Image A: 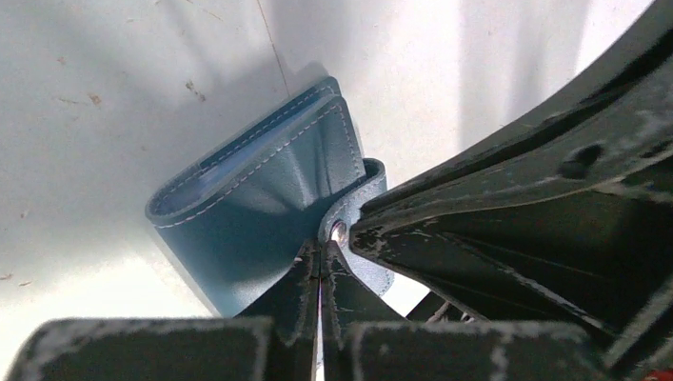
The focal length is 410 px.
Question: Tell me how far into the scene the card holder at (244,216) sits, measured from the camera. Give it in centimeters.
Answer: 12.3 cm

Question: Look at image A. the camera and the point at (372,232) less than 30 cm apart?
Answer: Yep

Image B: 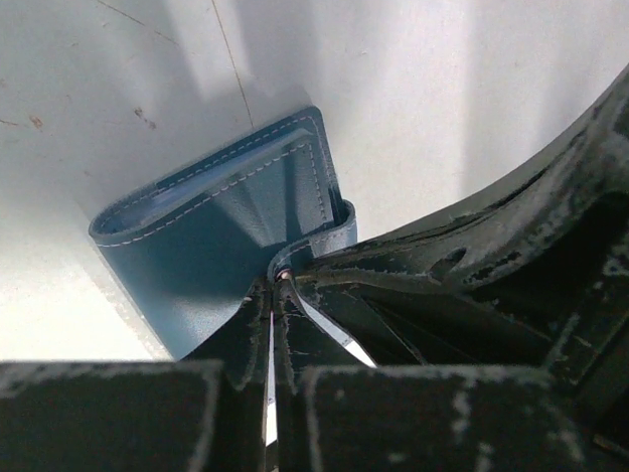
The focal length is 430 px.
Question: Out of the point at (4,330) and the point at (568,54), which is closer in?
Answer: The point at (4,330)

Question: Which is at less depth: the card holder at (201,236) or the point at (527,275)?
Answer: The point at (527,275)

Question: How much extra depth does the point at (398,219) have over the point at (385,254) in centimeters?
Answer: 8.1 cm

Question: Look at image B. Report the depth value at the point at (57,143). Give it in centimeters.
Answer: 10.5 cm

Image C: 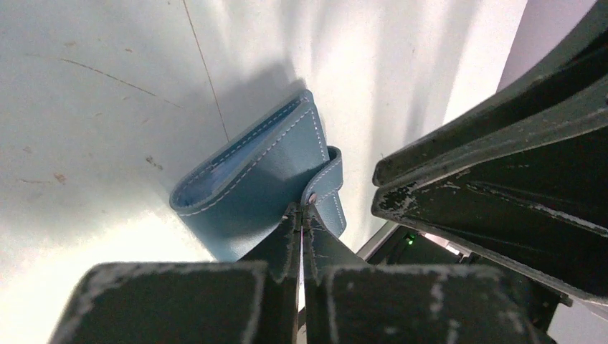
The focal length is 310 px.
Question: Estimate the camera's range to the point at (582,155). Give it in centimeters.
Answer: 9.4 cm

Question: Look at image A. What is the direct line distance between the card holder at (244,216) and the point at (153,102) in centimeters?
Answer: 4.1 cm

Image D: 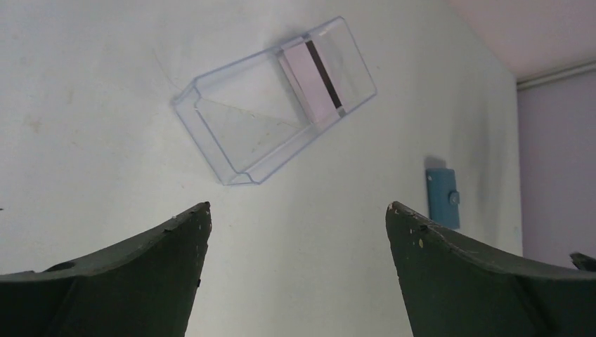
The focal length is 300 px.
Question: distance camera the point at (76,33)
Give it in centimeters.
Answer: 23.0 cm

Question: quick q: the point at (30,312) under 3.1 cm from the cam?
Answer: Nope

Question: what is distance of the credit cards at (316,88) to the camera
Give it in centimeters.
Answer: 35.5 cm

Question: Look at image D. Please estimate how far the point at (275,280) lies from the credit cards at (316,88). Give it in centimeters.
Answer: 22.0 cm

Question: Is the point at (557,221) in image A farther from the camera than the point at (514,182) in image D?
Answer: Nope

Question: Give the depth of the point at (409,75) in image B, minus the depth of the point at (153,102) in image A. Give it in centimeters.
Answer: 5.2 cm

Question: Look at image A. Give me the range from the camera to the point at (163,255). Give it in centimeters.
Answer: 12.8 cm

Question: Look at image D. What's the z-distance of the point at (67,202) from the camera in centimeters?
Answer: 21.7 cm

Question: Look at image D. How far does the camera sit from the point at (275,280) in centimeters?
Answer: 31.5 cm

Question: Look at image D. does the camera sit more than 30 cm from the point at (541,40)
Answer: Yep

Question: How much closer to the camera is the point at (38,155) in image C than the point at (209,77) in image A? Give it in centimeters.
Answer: 3.8 cm

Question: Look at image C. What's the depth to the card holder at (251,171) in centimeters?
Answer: 12.1 cm

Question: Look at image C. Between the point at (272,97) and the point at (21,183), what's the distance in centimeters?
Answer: 8.9 cm

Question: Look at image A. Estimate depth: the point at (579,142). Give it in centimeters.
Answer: 8.9 cm

